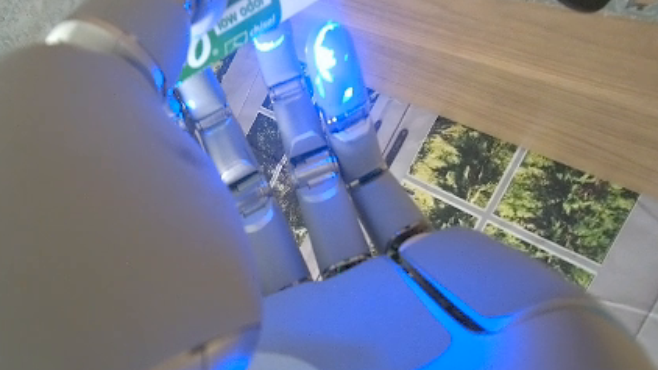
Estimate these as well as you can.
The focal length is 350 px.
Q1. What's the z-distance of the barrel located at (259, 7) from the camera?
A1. 126 millimeters.

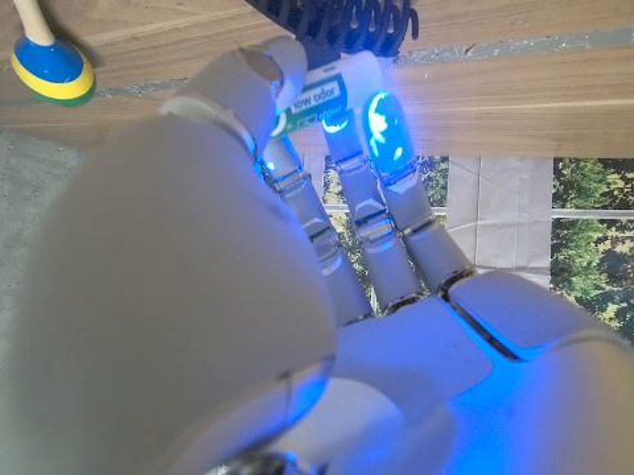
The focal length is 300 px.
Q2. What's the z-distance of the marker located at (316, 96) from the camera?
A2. 133 millimeters.

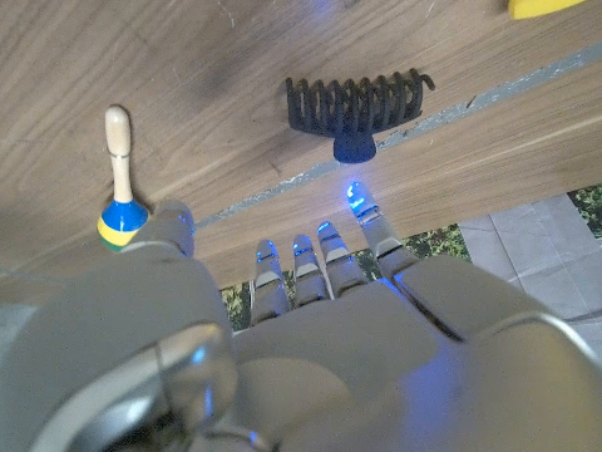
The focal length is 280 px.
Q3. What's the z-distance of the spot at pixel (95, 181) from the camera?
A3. 306 millimeters.

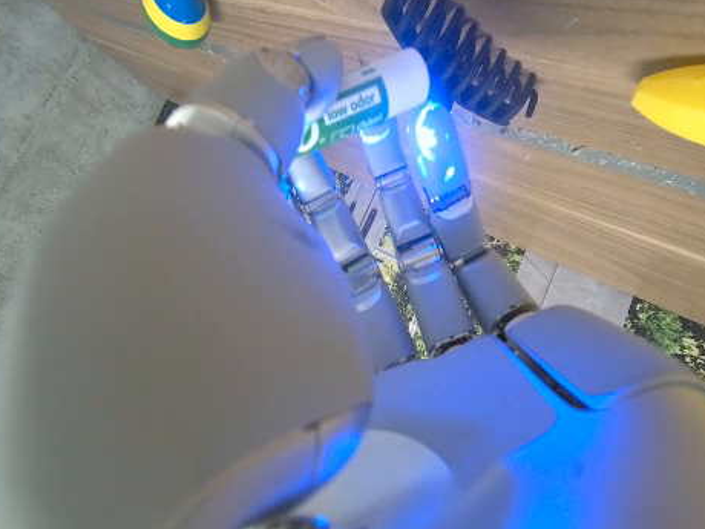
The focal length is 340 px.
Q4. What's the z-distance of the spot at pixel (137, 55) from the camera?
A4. 717 millimeters.

